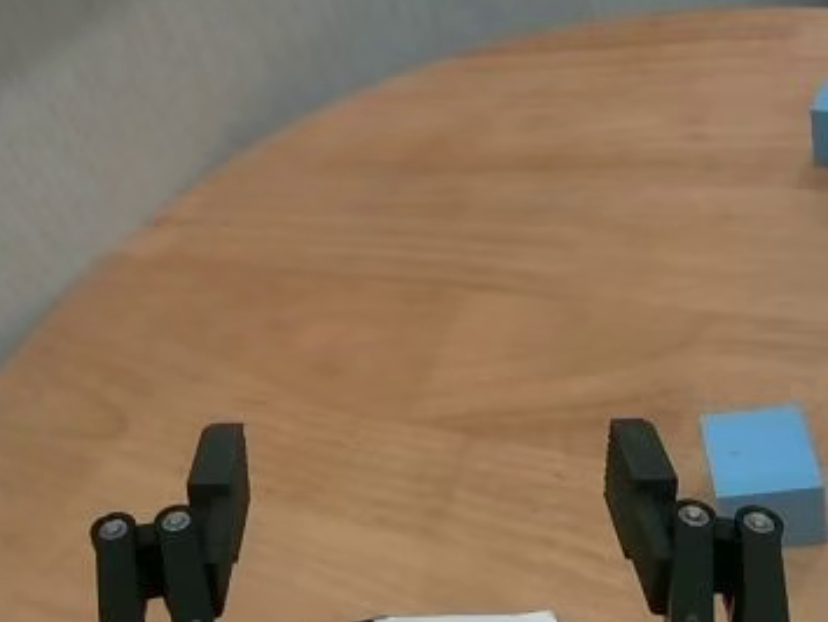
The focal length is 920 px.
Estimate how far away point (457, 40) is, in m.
0.738
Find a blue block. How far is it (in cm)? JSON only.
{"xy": [761, 452], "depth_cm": 27.4}
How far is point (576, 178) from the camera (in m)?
0.453
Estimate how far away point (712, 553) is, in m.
0.137
